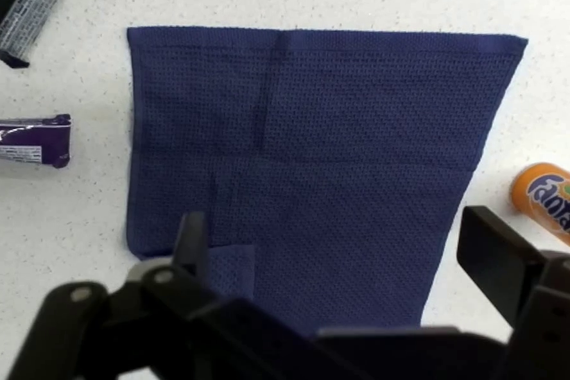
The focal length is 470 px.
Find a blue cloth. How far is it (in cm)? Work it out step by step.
Location: (310, 131)
Edges: (130, 177), (466, 185)
Size in the image = sqrt((466 - 130)**2 + (185 - 177)**2) = 336 px
True size ~ 33.2 cm
Depth = focal length * true size / size in the image = 470 * 33.2 / 336 = 46.4 cm
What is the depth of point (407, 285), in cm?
51.6
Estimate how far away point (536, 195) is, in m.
0.445
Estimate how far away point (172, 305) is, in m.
0.101
